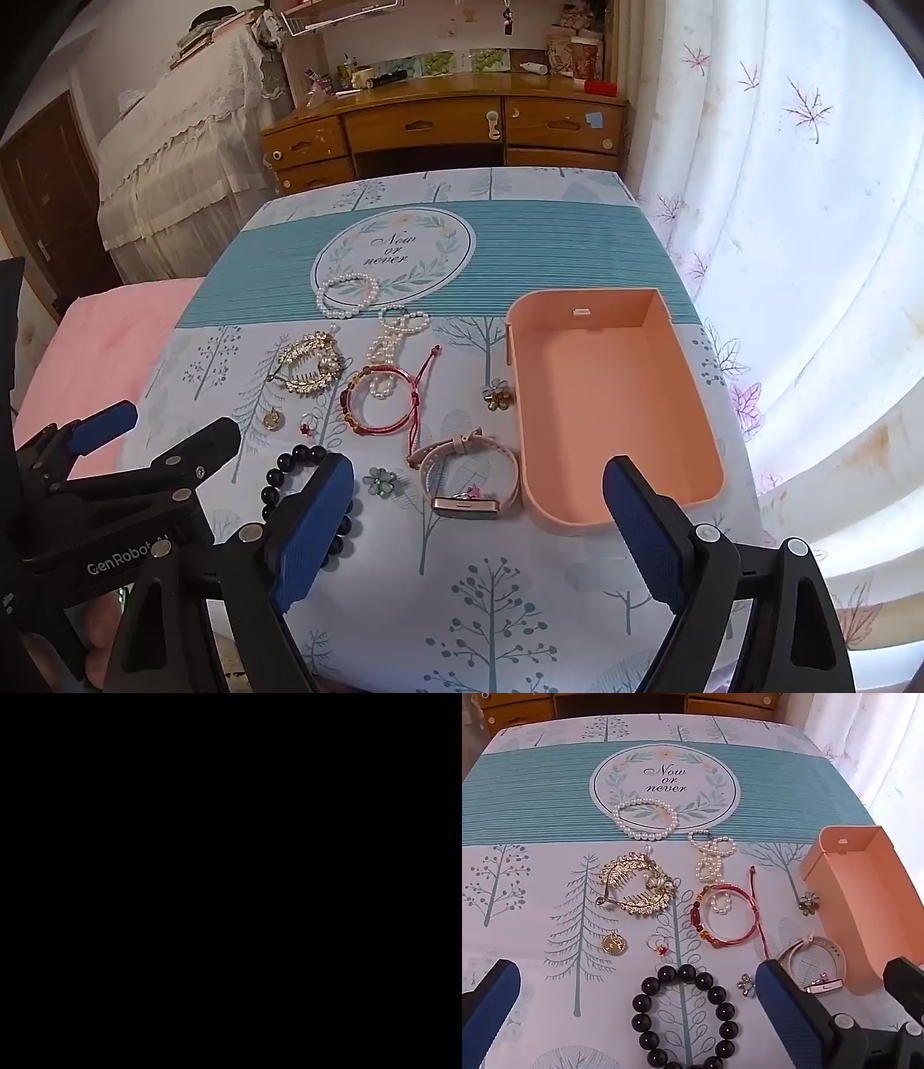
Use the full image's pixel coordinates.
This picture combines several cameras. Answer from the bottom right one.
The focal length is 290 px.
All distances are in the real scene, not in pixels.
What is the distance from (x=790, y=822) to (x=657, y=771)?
197 millimetres

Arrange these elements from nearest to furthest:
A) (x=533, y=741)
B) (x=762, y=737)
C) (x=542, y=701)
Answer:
1. (x=533, y=741)
2. (x=762, y=737)
3. (x=542, y=701)

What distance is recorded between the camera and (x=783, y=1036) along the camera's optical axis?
89 mm

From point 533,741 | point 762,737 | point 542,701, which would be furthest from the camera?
point 542,701

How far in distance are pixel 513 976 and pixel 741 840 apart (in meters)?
0.28

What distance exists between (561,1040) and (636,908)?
0.13 m

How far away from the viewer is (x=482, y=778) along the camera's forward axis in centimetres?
34.4

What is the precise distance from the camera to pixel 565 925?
0.779 ft

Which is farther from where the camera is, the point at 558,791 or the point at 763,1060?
the point at 558,791

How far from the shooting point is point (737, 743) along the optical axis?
1.534ft

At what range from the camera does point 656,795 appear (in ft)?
1.16

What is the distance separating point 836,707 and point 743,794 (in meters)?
0.52

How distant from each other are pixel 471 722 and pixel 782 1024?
1.39m

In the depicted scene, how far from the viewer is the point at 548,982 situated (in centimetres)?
20.6

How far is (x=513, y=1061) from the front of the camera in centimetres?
16.1

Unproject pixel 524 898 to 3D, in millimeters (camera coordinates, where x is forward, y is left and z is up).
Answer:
(245, 163, -18)

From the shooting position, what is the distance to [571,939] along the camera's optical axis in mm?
232

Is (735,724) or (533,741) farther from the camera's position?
(735,724)

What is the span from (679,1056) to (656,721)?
0.53m

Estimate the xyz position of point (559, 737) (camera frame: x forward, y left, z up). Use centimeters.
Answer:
(42.3, 22.8, 25.8)

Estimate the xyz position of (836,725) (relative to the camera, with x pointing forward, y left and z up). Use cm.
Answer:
(62.7, -41.5, 40.9)

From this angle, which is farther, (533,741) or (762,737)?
(762,737)

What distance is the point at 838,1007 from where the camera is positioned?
22.8 cm
